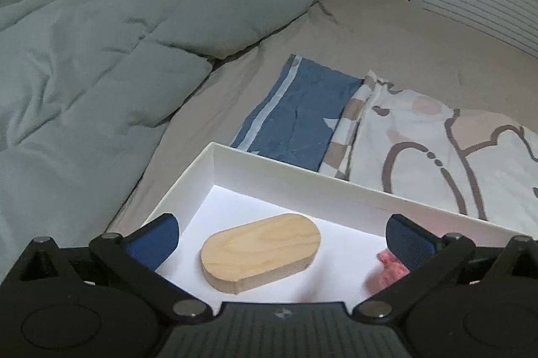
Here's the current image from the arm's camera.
how far away is the white box from the camera in this shot
[m] -> I'd estimate 0.251 meters.
how far away is the bed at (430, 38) from the camera in this shot
[m] -> I'd estimate 0.696 meters.
how far away is the stiff wooden block from the camera in this shot
[m] -> I'd estimate 0.214 meters.
How much is the width of the stiff wooden block? [m] -> 0.047 meters
